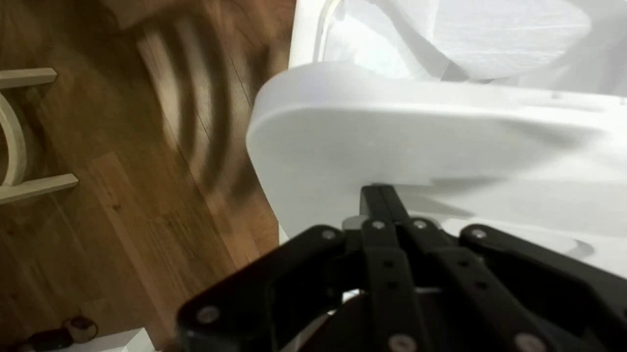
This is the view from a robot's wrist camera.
- what is distance of the spot at pixel (50, 122) to the camera
A: 109.5 cm
B: 215.8 cm
- A
- What is the direct line distance between the spot at pixel (35, 23) and the spot at pixel (92, 136)?
A: 34.2 cm
B: 60.9 cm
- A
- If you stretched a string from the spot at pixel (65, 328) straight to the spot at pixel (446, 326), how long would it be?
A: 165.7 cm
B: 265.7 cm
C: 64.4 cm
D: 103.3 cm
- A
- Relative to the spot at pixel (92, 136), how far back does the spot at pixel (65, 328) sit?
A: 165.3 cm
B: 25.1 cm
C: 88.2 cm
D: 47.0 cm
- B
